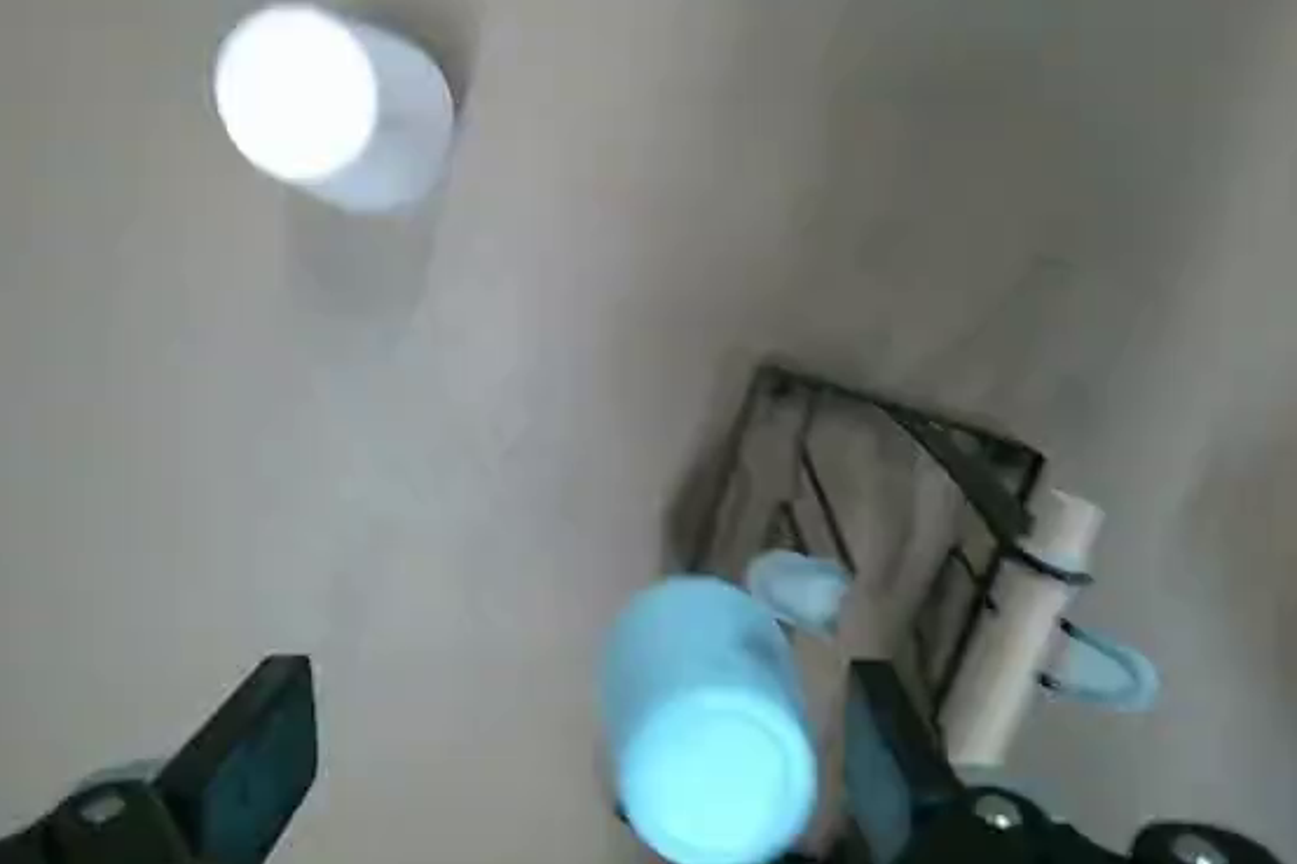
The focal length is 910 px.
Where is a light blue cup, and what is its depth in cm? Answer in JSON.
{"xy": [705, 727], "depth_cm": 18.8}
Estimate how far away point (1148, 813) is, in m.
0.435
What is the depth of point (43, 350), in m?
0.409
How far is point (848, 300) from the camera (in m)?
0.398
